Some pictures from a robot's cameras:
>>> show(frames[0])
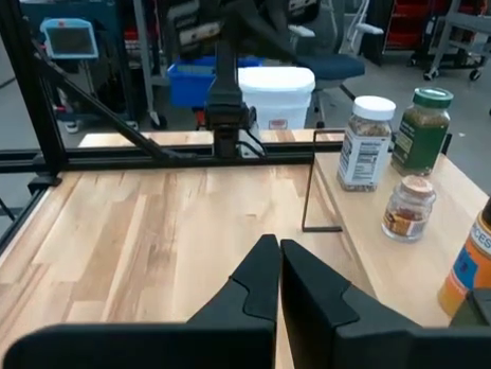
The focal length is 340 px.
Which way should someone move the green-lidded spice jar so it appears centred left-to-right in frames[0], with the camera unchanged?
left
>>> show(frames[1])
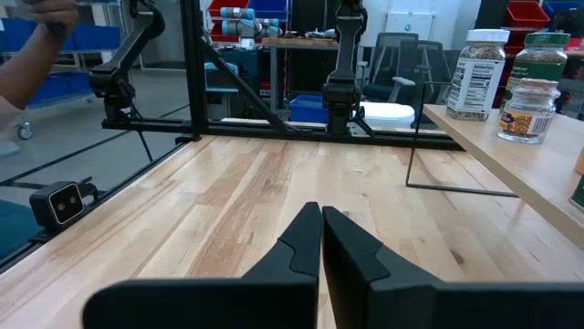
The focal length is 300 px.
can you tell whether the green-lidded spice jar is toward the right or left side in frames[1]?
right
